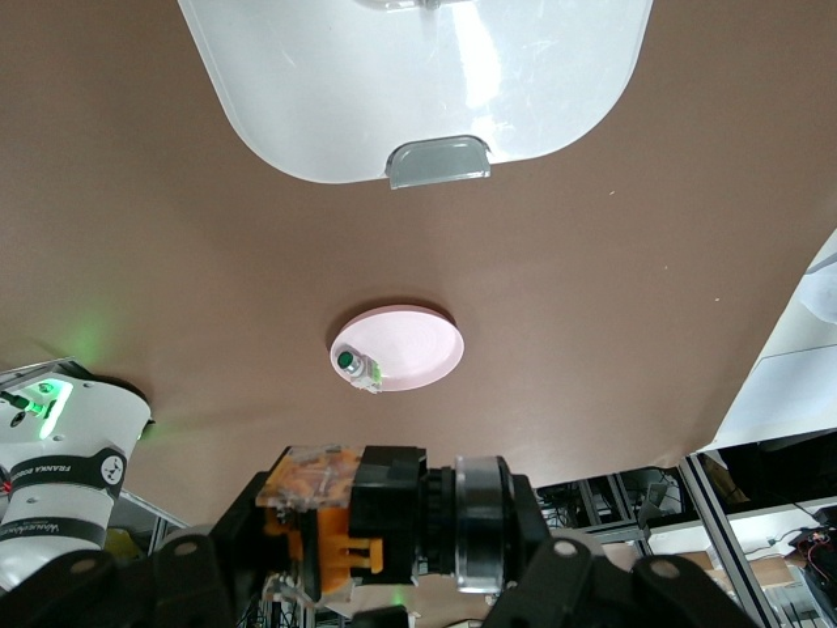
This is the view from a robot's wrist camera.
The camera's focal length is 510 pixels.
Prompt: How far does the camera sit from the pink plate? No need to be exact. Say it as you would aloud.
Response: Seven hundred twelve millimetres

